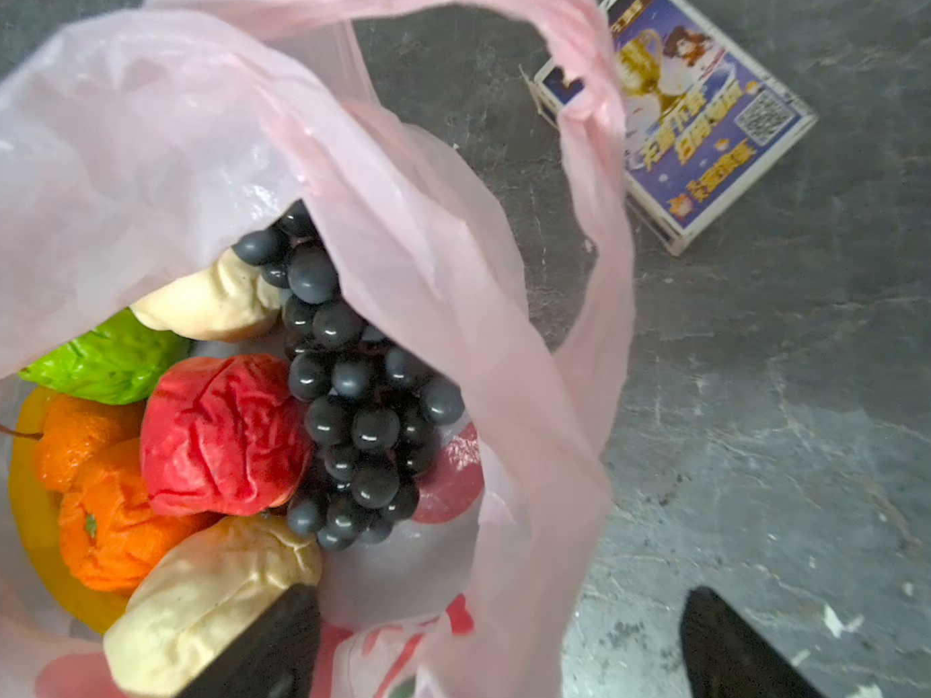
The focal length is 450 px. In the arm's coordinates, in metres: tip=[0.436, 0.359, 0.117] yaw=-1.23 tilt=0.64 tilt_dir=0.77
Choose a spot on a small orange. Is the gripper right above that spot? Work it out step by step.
Small orange: pixel (83, 427)
Where the gripper would land: (568, 499)
Error right in the image ~ -0.235 m
Error up in the image ~ 0.027 m
Image right, in the arm's axes = (cos(yaw), sin(yaw)) = (cos(-1.23), sin(-1.23)) = (0.334, -0.942)
Image up, in the arm's axes = (-sin(yaw), cos(yaw)) = (0.942, 0.334)
Move = error right * image right + error up * image up = -0.235 * (0.334, -0.942) + 0.027 * (0.942, 0.334) = (-0.053, 0.230) m
Target = tip + move = (0.436, 0.359) + (-0.053, 0.230) = (0.383, 0.589) m
Distance to move = sqrt((-0.053)**2 + 0.230**2) = 0.236 m
Lined up (within 0.02 m)? 0.236 >= 0.02, so no
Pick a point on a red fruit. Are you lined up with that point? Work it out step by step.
Red fruit: pixel (227, 446)
Where the gripper would land: (568, 499)
Error right in the image ~ -0.124 m
Error up in the image ~ 0.023 m
Image right, in the arm's axes = (cos(yaw), sin(yaw)) = (cos(-1.23), sin(-1.23)) = (0.334, -0.942)
Image up, in the arm's axes = (-sin(yaw), cos(yaw)) = (0.942, 0.334)
Move = error right * image right + error up * image up = -0.124 * (0.334, -0.942) + 0.023 * (0.942, 0.334) = (-0.020, 0.124) m
Target = tip + move = (0.436, 0.359) + (-0.020, 0.124) = (0.416, 0.483) m
Distance to move = sqrt((-0.020)**2 + 0.124**2) = 0.126 m
Lined up (within 0.02 m)? 0.126 >= 0.02, so no
